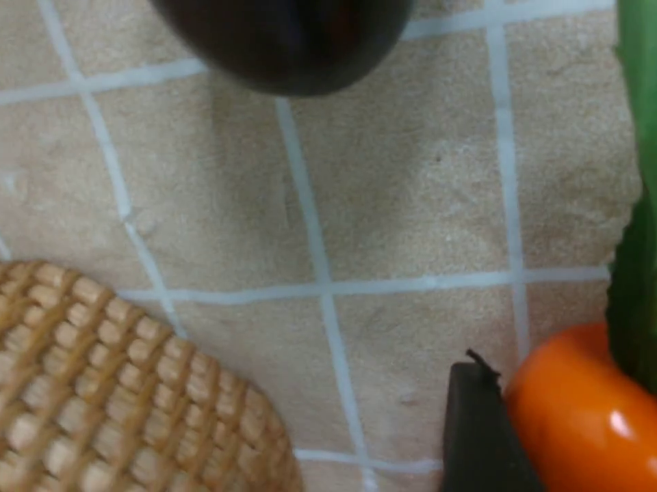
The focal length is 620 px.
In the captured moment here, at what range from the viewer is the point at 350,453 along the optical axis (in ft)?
0.503

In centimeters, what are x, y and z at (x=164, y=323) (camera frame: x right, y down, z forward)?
(-4.0, 1.9, 15.5)

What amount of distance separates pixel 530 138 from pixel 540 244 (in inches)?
0.82

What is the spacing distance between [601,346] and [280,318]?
0.073 metres

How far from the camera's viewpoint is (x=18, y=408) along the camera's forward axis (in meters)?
0.115

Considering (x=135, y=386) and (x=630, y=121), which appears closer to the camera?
(x=630, y=121)

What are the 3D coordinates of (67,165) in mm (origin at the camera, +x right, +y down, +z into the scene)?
(-60, -19, 146)

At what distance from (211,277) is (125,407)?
34 millimetres

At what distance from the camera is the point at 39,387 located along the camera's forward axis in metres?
0.120

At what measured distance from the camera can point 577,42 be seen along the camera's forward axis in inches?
4.03

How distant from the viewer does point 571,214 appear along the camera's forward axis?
0.114 m

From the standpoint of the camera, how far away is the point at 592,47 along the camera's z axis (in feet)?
0.334

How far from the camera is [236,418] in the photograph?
146 mm

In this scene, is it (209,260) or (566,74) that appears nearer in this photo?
(566,74)

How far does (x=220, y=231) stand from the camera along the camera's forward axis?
0.140 metres

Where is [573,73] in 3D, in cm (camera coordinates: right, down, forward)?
(4.2, -2.9, 10.4)

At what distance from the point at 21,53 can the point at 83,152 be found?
24mm

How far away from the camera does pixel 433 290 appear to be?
0.423 ft

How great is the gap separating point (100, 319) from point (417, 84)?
0.288 feet

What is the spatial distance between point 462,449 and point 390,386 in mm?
53

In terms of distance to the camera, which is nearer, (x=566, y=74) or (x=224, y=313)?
(x=566, y=74)
